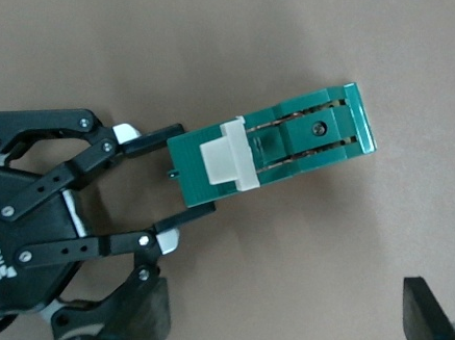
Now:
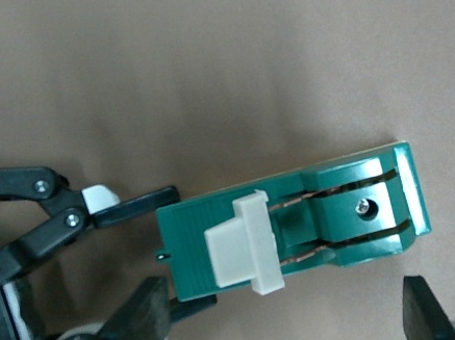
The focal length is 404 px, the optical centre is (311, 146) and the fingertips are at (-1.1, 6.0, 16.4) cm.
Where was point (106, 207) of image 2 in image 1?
[131, 139]
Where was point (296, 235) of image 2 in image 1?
[270, 154]
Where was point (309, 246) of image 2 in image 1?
[280, 161]
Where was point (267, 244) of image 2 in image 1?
[245, 154]
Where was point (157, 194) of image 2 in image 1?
[168, 129]
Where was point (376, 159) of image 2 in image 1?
[325, 90]
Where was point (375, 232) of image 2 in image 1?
[325, 145]
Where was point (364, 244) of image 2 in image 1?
[317, 155]
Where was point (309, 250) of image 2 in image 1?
[279, 161]
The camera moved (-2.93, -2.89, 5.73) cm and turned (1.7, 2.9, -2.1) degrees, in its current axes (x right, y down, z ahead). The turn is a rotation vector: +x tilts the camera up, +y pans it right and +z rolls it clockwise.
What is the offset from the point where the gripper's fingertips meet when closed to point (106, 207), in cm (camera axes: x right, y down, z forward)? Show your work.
Same point in image 1: (131, 139)
Lens distortion: small
Corrected for the turn = (131, 139) rotated by (-1.7, -2.9, 2.1) degrees = (106, 144)
Parallax in y = 144 - 207 = -63 px
Pixels from centre = 144 - 146 = -2 px
Depth = (focal length * move down - pixels from centre * move ahead) / parallax = (404 * (-2.89) - (-2) * 5.73) / (-63) = (-1167.56 - (-11.46)) / (-63) = -1156.1 / (-63) = 18.4 cm
Right of the camera = (x - centre x) * depth / focal length = (106 - 311) * 18.4 / 404 = -9.3 cm
Down from the camera = (y - centre y) * depth / focal length = (207 - 146) * 18.4 / 404 = 2.8 cm
Offset = (right, down, depth) - fingertips = (-9.3, 2.8, 18.4) - (-1.1, 6.0, 16.4) = (-8.2, -3.2, 2.0) cm
If I closed now, would that point be between the fingertips? no
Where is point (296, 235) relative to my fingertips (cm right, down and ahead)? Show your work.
Same point in image 1: (270, 154)
Lens distortion: small
Corrected for the turn = (270, 154) rotated by (-1.7, -2.9, 2.1) degrees = (249, 164)
Parallax in y = 164 - 235 = -71 px
Pixels from centre = 164 - 146 = 18 px
Depth = (focal length * move down - pixels from centre * move ahead) / parallax = (404 * (-2.89) - 18 * 5.73) / (-71) = (-1167.56 - 103.14) / (-71) = -1270.7 / (-71) = 17.9 cm
Right of the camera = (x - centre x) * depth / focal length = (296 - 311) * 17.9 / 404 = -0.7 cm
Down from the camera = (y - centre y) * depth / focal length = (235 - 146) * 17.9 / 404 = 3.9 cm
Offset = (right, down, depth) - fingertips = (-0.7, 3.9, 17.9) - (-1.1, 6.0, 16.4) = (0.4, -2.1, 1.5) cm
If I closed now, would that point be between the fingertips? no
